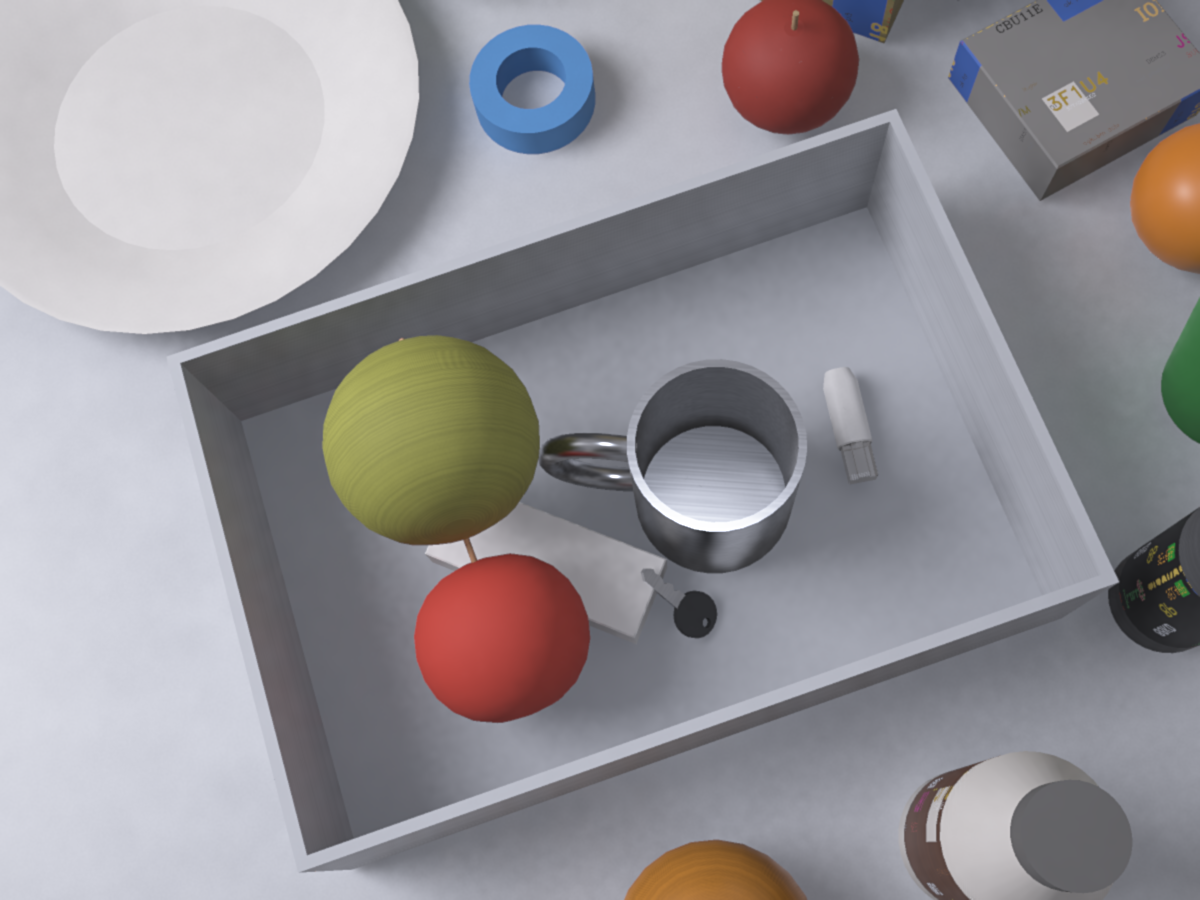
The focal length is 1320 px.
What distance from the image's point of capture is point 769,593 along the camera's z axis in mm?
538

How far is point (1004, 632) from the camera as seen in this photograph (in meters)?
0.500

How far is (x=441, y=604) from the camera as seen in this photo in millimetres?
480

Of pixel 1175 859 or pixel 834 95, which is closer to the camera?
pixel 1175 859

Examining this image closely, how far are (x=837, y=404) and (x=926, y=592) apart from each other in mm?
85

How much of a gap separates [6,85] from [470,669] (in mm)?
375

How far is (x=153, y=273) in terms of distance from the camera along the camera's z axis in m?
0.593

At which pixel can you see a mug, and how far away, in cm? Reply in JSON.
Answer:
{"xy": [700, 463], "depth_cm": 55.2}

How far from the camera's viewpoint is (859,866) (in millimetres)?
508

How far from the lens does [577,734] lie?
0.527 metres

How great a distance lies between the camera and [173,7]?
64.0cm

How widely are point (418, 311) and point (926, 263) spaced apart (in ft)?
0.676

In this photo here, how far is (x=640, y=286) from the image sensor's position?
582mm

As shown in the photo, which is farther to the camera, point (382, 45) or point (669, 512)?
point (382, 45)

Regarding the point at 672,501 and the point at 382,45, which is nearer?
the point at 672,501

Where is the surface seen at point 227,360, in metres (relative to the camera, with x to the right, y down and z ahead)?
(-0.146, -0.035, 0.519)

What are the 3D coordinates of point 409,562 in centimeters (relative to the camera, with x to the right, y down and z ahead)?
(-8.0, 4.7, 55.3)

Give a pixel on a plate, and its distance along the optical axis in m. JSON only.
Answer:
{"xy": [192, 150], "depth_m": 0.616}

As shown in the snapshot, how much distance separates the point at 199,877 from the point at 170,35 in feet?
1.275
